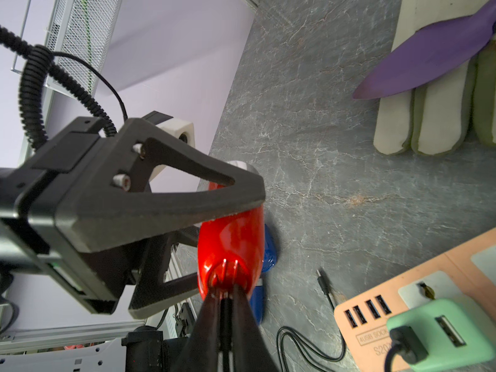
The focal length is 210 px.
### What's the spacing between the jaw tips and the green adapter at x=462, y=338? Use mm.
Straight-line range from the fingertips to the green adapter at x=462, y=338: 123 millimetres.

